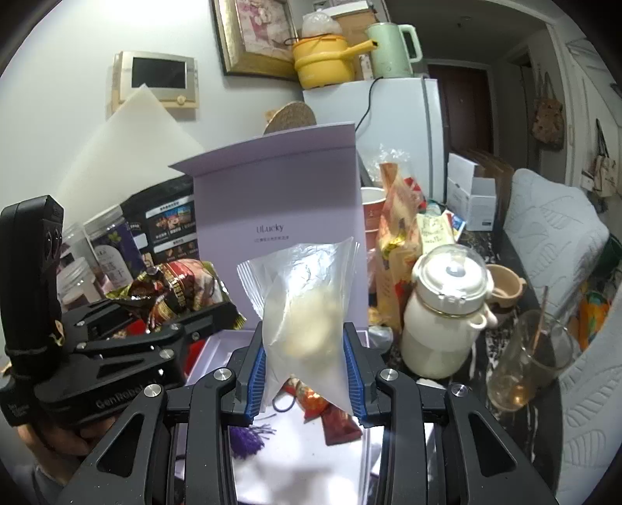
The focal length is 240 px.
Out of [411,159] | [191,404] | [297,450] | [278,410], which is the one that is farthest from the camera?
[411,159]

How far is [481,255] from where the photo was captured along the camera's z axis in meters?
0.455

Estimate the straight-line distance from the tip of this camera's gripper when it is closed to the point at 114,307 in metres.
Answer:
0.143

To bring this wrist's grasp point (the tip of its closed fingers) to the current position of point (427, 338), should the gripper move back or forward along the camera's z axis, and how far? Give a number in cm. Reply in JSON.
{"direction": "forward", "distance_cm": 9.2}

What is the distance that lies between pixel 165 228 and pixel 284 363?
287 mm

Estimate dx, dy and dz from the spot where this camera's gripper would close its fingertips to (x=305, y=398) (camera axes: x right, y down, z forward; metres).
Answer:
(-0.002, 0.118, 0.119)

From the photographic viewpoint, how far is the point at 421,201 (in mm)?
587

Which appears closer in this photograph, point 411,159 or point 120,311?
point 120,311

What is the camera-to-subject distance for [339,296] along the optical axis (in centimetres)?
13.9

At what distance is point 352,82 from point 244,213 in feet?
2.426

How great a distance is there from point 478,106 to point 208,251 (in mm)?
3804

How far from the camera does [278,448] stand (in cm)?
21.5

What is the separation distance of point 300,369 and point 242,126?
2.399 ft

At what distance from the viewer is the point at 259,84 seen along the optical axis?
0.645m

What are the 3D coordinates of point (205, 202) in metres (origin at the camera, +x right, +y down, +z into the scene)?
(-0.136, -0.085, 0.297)

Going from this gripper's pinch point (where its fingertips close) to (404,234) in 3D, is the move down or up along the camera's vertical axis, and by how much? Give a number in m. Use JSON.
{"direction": "up", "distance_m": 0.067}

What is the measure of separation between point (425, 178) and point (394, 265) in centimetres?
68.1

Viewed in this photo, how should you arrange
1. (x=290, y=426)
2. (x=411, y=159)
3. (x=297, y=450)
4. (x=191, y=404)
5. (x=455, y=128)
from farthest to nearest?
(x=455, y=128)
(x=411, y=159)
(x=290, y=426)
(x=297, y=450)
(x=191, y=404)

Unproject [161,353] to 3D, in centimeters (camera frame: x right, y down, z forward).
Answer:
(-6.8, 4.2, 9.3)

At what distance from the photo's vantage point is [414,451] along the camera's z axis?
43mm

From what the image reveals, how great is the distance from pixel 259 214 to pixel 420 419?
0.270 m

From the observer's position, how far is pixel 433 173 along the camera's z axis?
2.387 feet

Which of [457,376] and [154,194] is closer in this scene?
[457,376]

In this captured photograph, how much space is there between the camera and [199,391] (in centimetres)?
6.7

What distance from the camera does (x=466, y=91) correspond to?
6.835 ft

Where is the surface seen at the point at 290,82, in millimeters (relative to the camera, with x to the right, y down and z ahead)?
(-64, -773, 796)

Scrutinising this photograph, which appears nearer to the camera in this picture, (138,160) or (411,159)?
(138,160)
